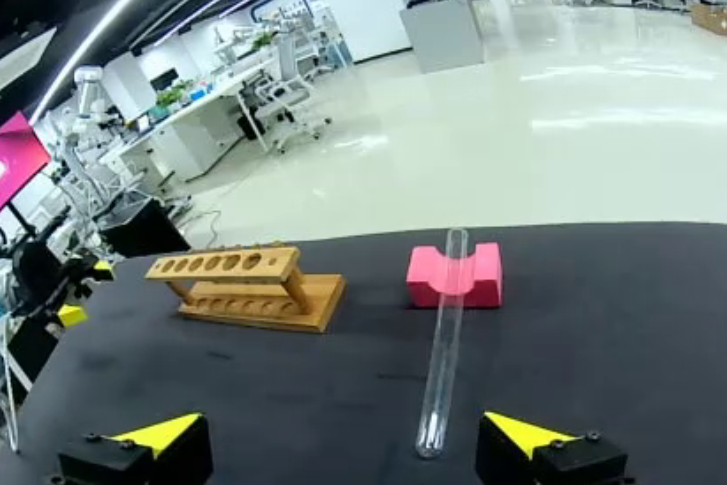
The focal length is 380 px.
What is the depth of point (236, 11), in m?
4.999
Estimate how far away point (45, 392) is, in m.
0.510
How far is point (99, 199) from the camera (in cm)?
261.0
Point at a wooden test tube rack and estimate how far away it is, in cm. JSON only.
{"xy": [299, 296], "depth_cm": 36.2}
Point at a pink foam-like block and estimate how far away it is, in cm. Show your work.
Position in the image: (480, 291)
Edge pixels: (407, 275), (501, 275)
Apparent size = 501 - 407 = 94 px
Real size: about 8.0 cm
Depth = focal length * real size / apparent size = 380 * 8.0 / 94 = 32.3 cm
